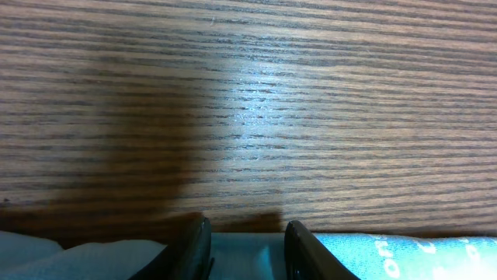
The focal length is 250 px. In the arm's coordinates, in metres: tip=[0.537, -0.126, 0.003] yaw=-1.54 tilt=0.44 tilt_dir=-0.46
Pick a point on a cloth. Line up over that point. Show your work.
Cloth: at (380, 257)
Spot straight below the gripper: (243, 222)
Offset right in the image ≈ 0.058 m
Offset up in the image ≈ -0.017 m
Image right, in the arm's axes = (cos(yaw), sin(yaw)) = (cos(-1.54), sin(-1.54)) = (0.031, -1.000)
Image up, in the arm's axes = (-sin(yaw), cos(yaw)) = (1.000, 0.031)
Move = offset right × image right + offset up × image up = 0.058 × (0.031, -1.000) + (-0.017) × (1.000, 0.031) = (-0.015, -0.059) m
Goal = tip + move = (0.537, -0.126) + (-0.015, -0.059) = (0.522, -0.185) m
Distance to move = √((-0.015)² + (-0.059)²) = 0.061 m
Lined up before moving (within 0.02 m)? 0.061 ≥ 0.02, so no
